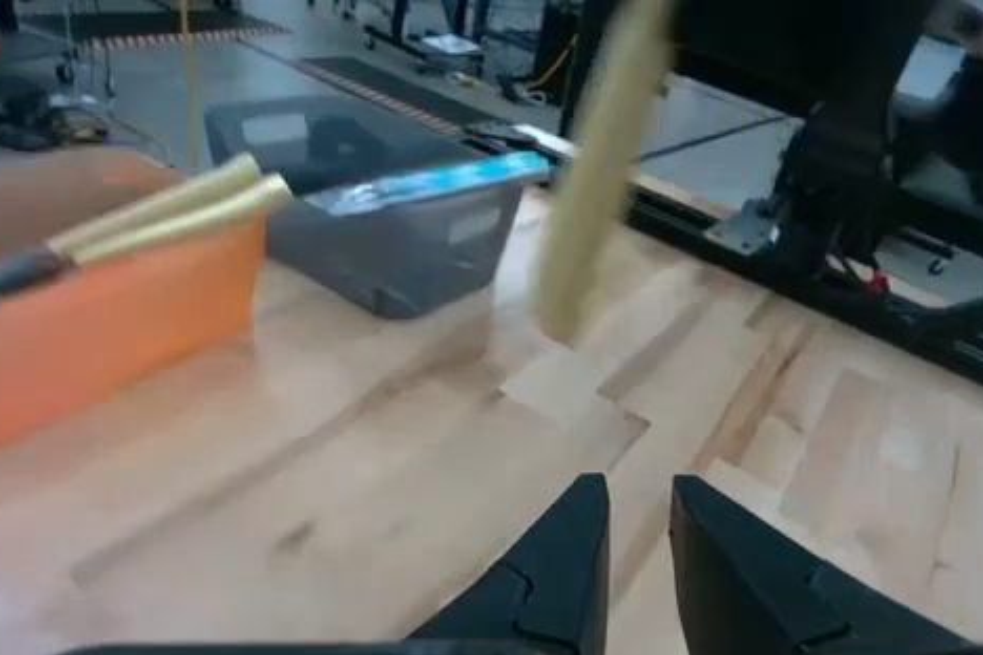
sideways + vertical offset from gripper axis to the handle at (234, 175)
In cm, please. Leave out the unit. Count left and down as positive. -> +20.0, -3.7
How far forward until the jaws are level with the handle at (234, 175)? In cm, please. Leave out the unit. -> 28.9
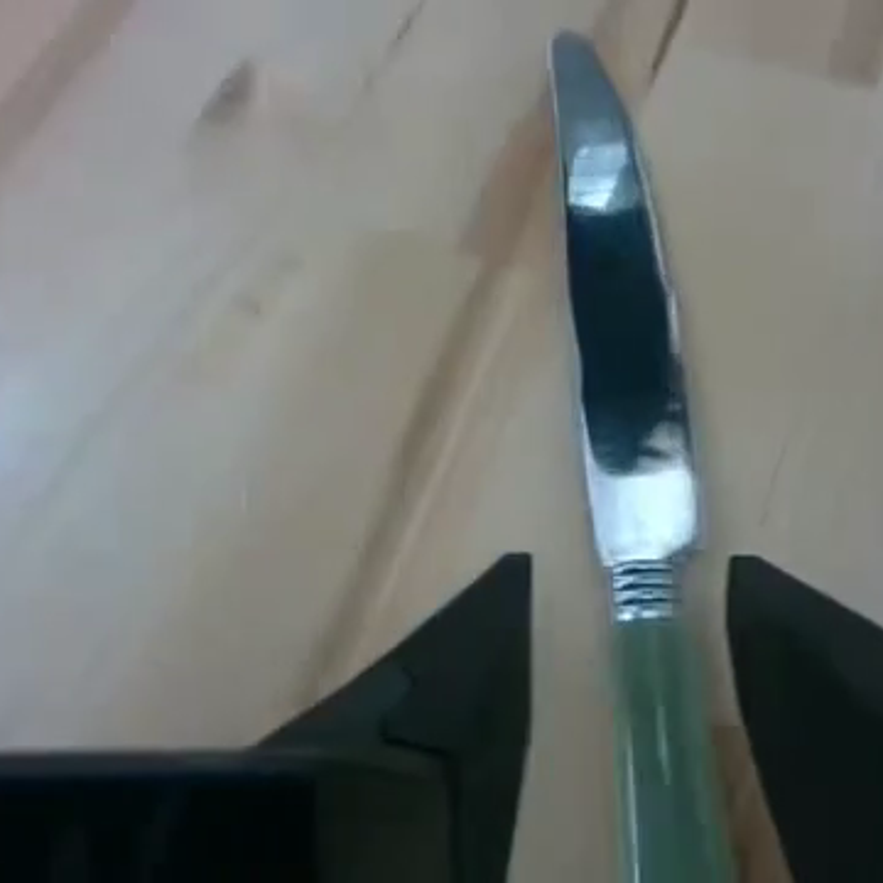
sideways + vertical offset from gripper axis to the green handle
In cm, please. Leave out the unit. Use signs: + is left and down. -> -0.5, +3.0
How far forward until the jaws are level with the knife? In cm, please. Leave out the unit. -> 2.9
